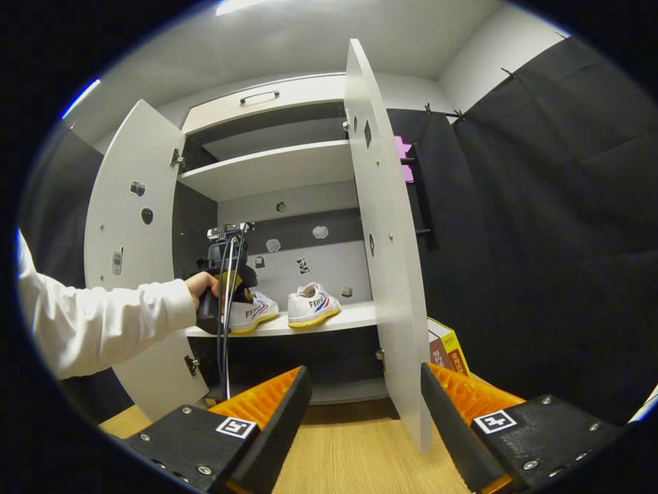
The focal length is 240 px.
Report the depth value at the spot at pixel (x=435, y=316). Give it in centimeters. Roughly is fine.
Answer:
85 centimetres.
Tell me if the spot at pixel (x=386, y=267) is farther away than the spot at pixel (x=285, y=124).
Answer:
Nope.
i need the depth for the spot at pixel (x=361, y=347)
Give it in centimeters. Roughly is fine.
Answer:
72 centimetres.
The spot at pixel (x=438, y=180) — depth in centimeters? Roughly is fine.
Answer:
93 centimetres.
